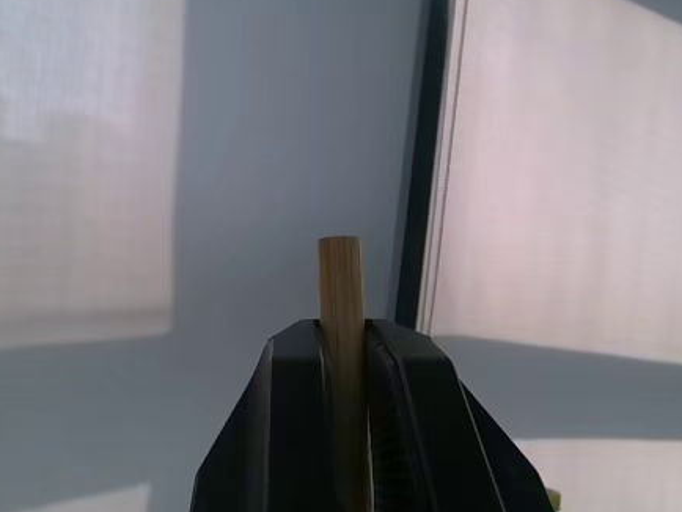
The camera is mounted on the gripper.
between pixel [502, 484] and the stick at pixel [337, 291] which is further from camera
the stick at pixel [337, 291]
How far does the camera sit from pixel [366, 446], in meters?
0.088m
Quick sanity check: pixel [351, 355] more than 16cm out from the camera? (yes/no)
no
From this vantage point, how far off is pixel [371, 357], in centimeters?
9.1cm
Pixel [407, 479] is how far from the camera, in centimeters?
6.6cm
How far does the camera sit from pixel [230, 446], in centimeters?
6.7cm
